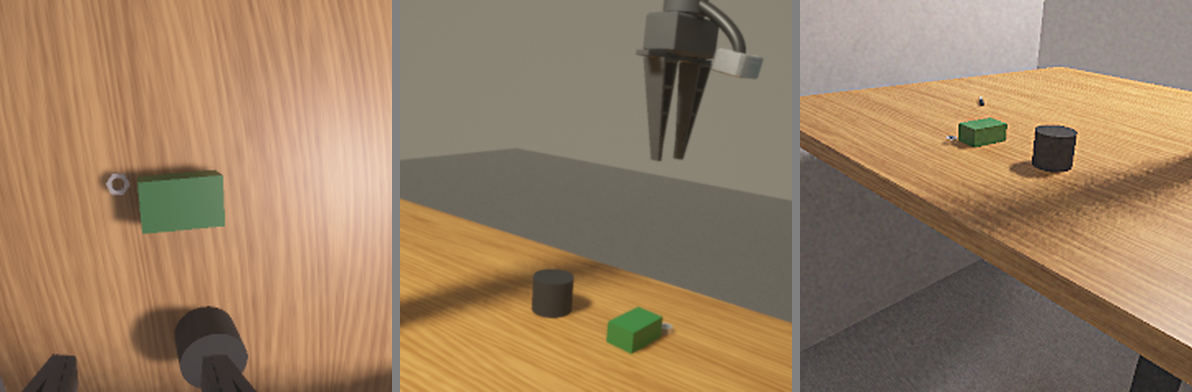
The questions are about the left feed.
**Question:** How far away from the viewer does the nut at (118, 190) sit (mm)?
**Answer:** Approximately 316 millimeters.

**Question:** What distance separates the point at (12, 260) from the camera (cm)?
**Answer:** Approximately 32.2 centimeters.

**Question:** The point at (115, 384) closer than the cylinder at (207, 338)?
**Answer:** No.

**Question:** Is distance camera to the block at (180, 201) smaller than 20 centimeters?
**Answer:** No.

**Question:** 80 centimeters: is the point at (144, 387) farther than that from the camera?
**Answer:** No.

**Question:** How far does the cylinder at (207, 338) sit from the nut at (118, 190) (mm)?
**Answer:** Approximately 134 millimeters.

